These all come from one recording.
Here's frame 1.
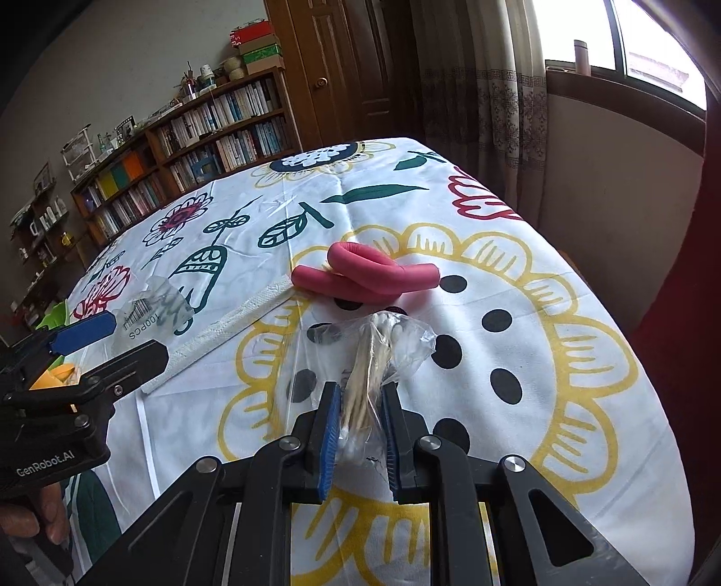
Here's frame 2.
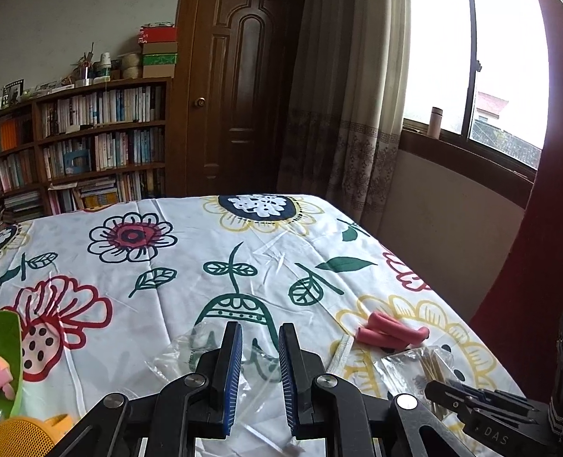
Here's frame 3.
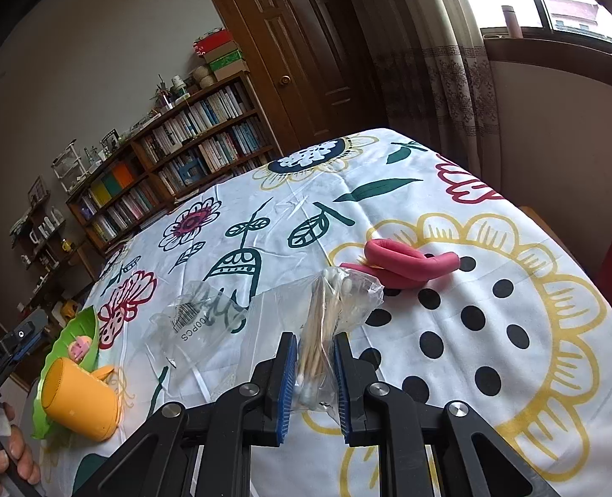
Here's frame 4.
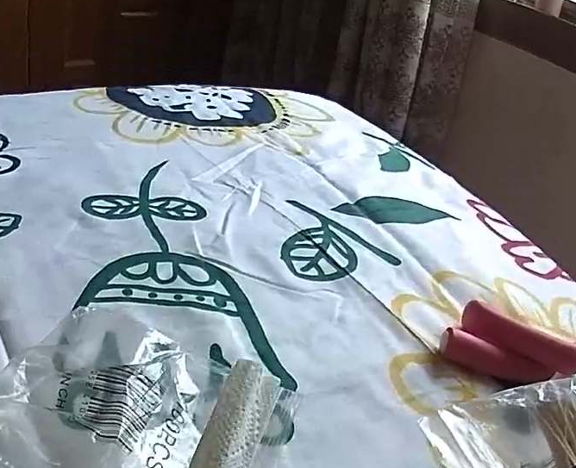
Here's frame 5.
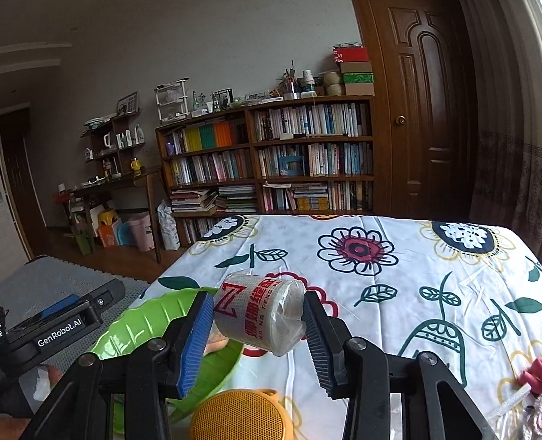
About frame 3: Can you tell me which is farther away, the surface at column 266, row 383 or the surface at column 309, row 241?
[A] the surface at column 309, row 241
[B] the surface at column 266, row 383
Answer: [A]
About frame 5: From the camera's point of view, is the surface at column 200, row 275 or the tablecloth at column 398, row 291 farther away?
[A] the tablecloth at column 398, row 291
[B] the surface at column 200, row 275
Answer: [B]
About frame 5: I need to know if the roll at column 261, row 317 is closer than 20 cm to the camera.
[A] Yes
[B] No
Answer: [A]
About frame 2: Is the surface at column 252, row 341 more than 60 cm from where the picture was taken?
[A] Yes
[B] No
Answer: [B]
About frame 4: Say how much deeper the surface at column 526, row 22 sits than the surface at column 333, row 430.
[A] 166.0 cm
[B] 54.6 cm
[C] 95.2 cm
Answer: [C]
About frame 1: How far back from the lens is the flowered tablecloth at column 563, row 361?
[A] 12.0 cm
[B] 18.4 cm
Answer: [A]
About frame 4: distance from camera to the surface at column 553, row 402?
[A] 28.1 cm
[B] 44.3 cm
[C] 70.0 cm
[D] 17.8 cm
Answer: [D]
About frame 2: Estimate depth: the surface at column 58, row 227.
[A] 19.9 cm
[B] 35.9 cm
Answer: [B]
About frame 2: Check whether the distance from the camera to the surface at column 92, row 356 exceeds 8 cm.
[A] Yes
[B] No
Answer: [A]
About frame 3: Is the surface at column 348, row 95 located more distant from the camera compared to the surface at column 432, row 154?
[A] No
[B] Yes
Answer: [B]
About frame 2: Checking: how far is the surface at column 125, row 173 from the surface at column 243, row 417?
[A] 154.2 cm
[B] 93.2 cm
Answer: [A]
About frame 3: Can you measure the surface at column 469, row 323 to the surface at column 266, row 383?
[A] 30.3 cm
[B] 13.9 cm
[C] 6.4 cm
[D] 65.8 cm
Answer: [B]
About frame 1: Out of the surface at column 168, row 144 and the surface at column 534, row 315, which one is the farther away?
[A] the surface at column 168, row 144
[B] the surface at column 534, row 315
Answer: [A]
